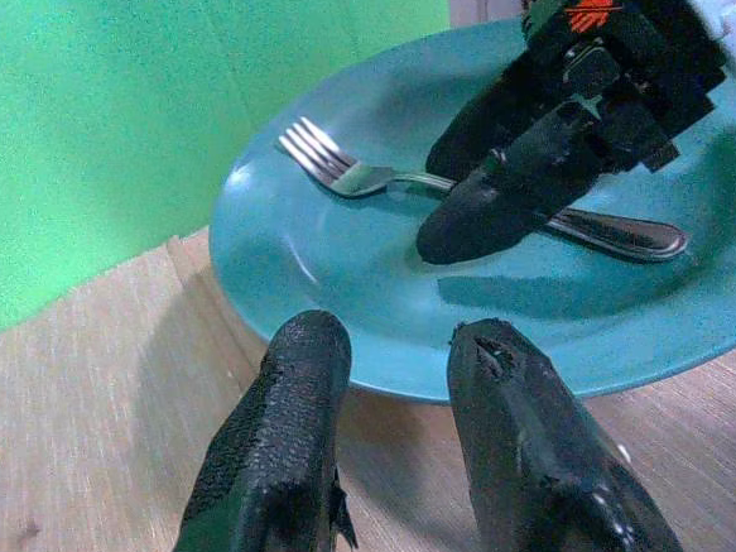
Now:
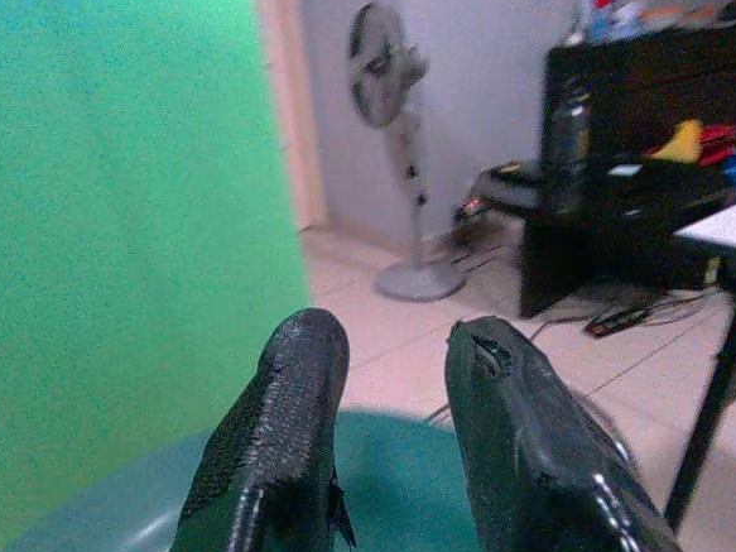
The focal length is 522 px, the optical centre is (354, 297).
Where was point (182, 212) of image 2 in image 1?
out of view
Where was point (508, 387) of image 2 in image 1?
on the gripper
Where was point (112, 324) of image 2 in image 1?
out of view
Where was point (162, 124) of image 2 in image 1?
out of view
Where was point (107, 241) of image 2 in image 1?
out of view
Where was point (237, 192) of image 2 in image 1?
out of view
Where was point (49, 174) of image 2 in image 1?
out of view
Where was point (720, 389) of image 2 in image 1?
out of view
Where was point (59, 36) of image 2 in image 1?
out of view
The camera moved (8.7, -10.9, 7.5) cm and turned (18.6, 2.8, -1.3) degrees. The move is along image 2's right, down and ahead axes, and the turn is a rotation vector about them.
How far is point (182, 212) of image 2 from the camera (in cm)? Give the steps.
Match in image 1: out of view, so can't triangulate
Estimated depth ≈ 27.6 cm
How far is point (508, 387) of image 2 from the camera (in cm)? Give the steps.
Match in image 1: it moves with the camera, so can't triangulate
Estimated depth ≈ 7.2 cm
